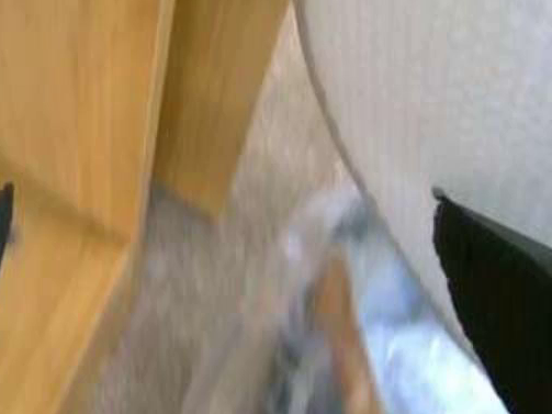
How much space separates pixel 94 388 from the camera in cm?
38.9

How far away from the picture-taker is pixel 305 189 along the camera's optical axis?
537mm

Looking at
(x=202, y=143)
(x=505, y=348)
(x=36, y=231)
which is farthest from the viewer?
(x=202, y=143)

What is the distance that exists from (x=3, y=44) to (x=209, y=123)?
0.546 ft

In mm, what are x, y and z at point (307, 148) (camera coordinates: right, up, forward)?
(30, 44, 555)

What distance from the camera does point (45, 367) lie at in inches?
11.70

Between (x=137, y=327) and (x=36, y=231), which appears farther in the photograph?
(x=137, y=327)

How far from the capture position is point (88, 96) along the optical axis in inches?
10.27

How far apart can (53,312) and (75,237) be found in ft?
0.134

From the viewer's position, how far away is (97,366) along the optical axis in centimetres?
36.9

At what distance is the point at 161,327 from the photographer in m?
0.430

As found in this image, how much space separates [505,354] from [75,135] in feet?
0.801

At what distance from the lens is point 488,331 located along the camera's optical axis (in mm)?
111

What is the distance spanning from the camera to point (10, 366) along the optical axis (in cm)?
29.0

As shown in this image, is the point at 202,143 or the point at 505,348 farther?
the point at 202,143

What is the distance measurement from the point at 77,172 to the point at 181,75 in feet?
0.328

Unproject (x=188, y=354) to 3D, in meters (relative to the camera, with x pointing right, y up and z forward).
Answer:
(-0.073, -0.091, 0.433)

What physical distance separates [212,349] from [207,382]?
0.082ft

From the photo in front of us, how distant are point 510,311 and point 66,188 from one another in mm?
289

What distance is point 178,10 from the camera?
0.343m

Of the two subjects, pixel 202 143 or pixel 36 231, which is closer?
pixel 36 231

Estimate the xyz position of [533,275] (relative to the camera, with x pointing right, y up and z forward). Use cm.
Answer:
(4.4, -0.9, 10.0)

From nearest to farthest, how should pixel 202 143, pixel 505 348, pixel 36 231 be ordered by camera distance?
pixel 505 348
pixel 36 231
pixel 202 143
